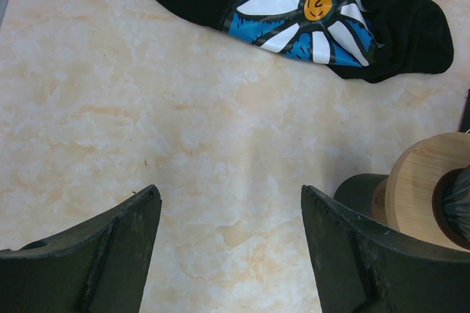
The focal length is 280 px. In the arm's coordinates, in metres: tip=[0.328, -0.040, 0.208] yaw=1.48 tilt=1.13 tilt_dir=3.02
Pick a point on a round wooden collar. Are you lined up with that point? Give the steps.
Round wooden collar: at (446, 152)
Where the gripper would land, going straight down: (221, 214)
Offset right in the image ≈ 0.170 m
Offset up in the image ≈ 0.040 m
Image right, in the arm's axes = (cos(yaw), sin(yaw)) = (cos(1.48), sin(1.48)) = (0.091, 0.996)
Image up, in the arm's axes = (-sin(yaw), cos(yaw)) = (-0.996, 0.091)
Move = offset right * image right + offset up * image up = 0.170 * (0.091, 0.996) + 0.040 * (-0.996, 0.091) = (-0.024, 0.173) m
Goal = tip + move = (0.328, -0.040) + (-0.024, 0.173) = (0.304, 0.133) m
Length of the move = sqrt((-0.024)^2 + 0.173^2) = 0.175 m
Lined up (within 0.02 m)? 0.175 >= 0.02, so no
